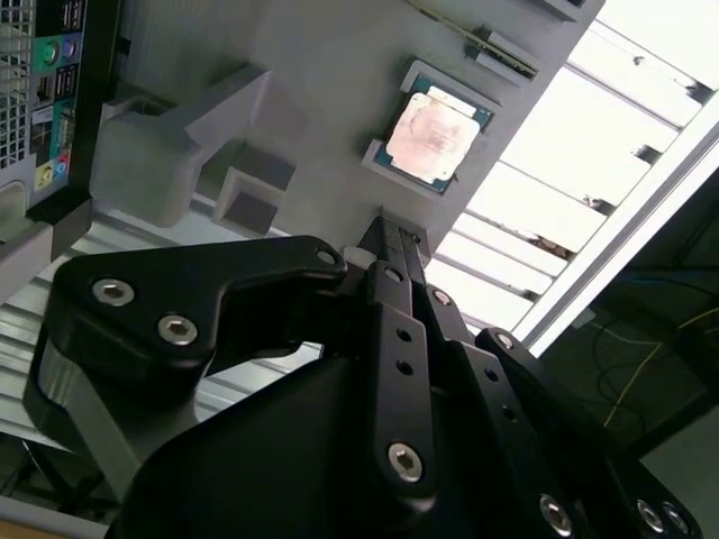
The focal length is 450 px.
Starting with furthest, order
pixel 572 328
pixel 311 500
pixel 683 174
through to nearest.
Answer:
1. pixel 572 328
2. pixel 683 174
3. pixel 311 500

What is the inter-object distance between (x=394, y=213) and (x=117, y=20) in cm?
18.8

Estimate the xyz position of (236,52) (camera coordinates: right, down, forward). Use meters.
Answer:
(-0.067, -0.118, 0.244)

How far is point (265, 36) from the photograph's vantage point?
23.9 centimetres

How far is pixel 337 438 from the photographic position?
0.238 ft

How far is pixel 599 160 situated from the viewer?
0.273 metres

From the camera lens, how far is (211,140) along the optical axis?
0.612 feet

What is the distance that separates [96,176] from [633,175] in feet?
0.956

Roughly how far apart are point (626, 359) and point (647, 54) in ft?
4.669

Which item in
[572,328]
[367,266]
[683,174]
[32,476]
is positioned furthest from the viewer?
[32,476]

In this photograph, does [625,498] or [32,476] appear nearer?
[625,498]

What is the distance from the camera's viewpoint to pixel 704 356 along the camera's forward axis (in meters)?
1.286

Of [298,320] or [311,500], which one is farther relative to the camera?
[298,320]

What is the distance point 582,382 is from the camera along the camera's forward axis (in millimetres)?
1472

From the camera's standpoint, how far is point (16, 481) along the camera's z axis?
6.102ft

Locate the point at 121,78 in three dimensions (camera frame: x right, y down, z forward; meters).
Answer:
(-0.136, -0.108, 0.254)

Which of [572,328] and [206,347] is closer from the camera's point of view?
[206,347]

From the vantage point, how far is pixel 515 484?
0.068 metres

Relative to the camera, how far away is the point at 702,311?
1.279m

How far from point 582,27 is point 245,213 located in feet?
0.694

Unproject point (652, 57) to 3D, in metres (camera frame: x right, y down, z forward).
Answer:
(0.163, -0.115, 0.243)

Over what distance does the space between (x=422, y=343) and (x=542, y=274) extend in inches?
9.93

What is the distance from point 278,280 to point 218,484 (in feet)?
0.164
